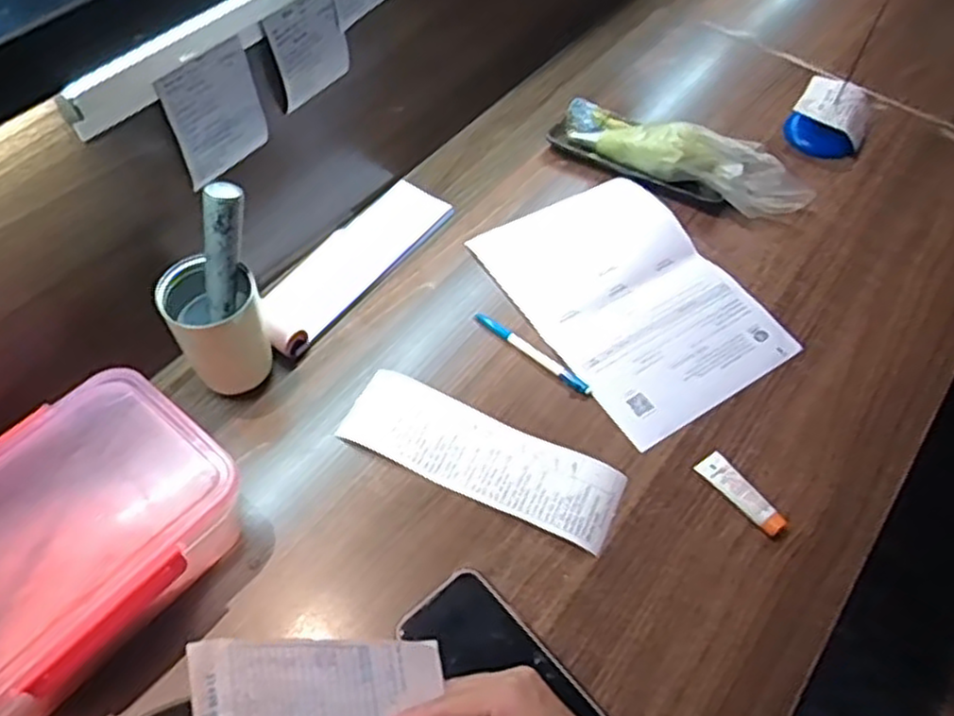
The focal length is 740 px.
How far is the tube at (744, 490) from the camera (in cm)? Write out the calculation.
Endpoints: (703, 459), (783, 530)
Physical size ~ 9.2 cm
Size in pixels = sqrt((783 - 703)**2 + (530 - 459)**2) = 107 px
Depth = focal length * physical size / size in pixels = 740 * 9.2 / 107 = 63.6 cm
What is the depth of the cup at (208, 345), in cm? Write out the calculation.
Endpoints: (184, 258), (258, 388)
Physical size ~ 12.8 cm
Size in pixels = sqrt((258 - 184)**2 + (388 - 258)**2) = 150 px
Depth = focal length * physical size / size in pixels = 740 * 12.8 / 150 = 63.1 cm
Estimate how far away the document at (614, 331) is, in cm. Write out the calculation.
Endpoints: (553, 203), (722, 402)
Physical size ~ 26.8 cm
Size in pixels = sqrt((722 - 553)**2 + (402 - 203)**2) = 261 px
Depth = focal length * physical size / size in pixels = 740 * 26.8 / 261 = 76.0 cm
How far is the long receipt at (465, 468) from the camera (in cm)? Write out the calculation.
Endpoints: (356, 400), (615, 516)
Physical size ~ 25.0 cm
Size in pixels = sqrt((615 - 356)**2 + (516 - 400)**2) = 284 px
Depth = focal length * physical size / size in pixels = 740 * 25.0 / 284 = 65.1 cm
